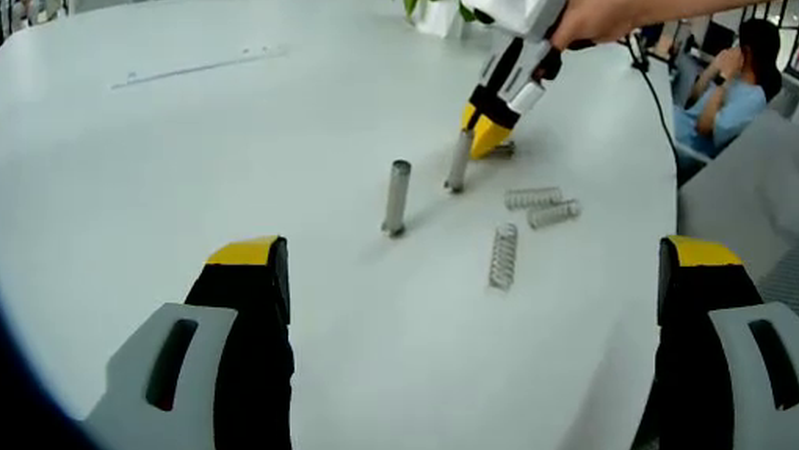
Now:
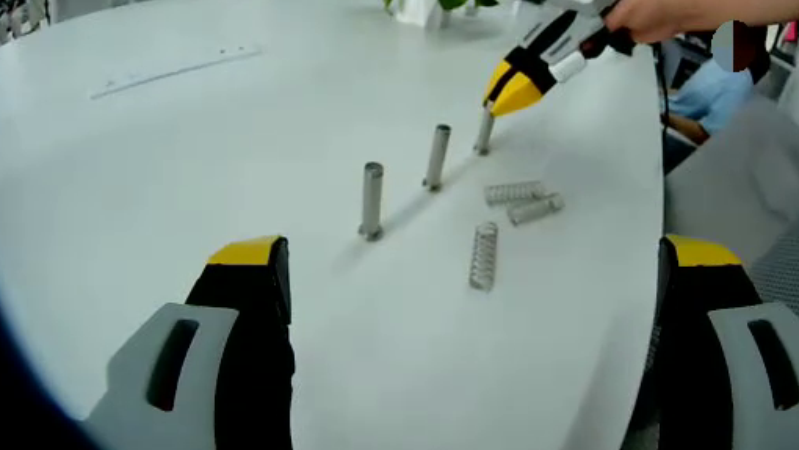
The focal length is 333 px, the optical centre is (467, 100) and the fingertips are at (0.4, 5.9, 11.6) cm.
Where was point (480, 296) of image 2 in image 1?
[498, 296]
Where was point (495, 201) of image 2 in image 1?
[515, 205]
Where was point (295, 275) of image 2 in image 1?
[296, 274]
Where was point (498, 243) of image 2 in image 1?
[518, 245]
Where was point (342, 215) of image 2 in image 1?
[361, 214]
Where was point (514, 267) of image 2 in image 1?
[531, 269]
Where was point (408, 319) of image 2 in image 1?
[427, 314]
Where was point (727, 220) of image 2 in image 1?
[739, 230]
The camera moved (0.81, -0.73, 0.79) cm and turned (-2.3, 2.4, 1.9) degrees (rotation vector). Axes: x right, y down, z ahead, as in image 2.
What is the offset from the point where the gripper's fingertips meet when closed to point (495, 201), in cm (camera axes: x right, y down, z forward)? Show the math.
Same point in image 1: (515, 205)
Lens distortion: small
Corrected for the turn = (515, 205) rotated by (2.3, -2.4, -1.9) degrees = (504, 189)
Disparity in y = 189 − 201 = -12 px
Pixels from centre = 189 − 100 = 89 px
Depth = (focal length × move down − pixels from centre × move ahead) / disparity = (333 × (-0.73) − 89 × 0.79) / (-12) = (-243.09 − 70.31) / (-12) = -313.4 / (-12) = 26.1 cm
Right of the camera ≈ 2.3 cm
Down from the camera ≈ 8.2 cm
From the fingertips = (right, down, depth) − fingertips = (2.3, 8.2, 26.1) − (0.4, 5.9, 11.6) = (1.9, 2.3, 14.5) cm
Would the fingertips close on that exact spot? no
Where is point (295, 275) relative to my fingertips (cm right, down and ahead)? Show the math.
Same point in image 1: (296, 274)
Lens distortion: too large to triangulate
Depth by eye ≈ 16.1 cm
Right of the camera ≈ -10.4 cm
Down from the camera ≈ 10.6 cm
From the fingertips = (right, down, depth) − fingertips = (-10.4, 10.6, 16.1) − (0.4, 5.9, 11.6) = (-10.8, 4.7, 4.5) cm
Would the fingertips close on that exact spot? no
